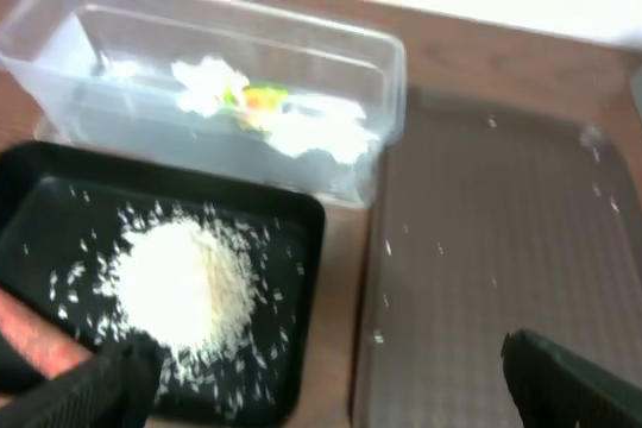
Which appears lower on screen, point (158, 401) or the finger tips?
point (158, 401)
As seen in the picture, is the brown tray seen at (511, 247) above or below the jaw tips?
above
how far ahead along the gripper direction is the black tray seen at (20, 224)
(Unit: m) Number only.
0.217
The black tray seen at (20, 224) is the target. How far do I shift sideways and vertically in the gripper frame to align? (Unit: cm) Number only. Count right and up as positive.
-26.2, -7.8
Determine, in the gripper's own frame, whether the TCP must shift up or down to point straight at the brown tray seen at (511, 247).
down
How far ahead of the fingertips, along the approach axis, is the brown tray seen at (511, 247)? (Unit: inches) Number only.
10.4
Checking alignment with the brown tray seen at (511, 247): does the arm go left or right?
right
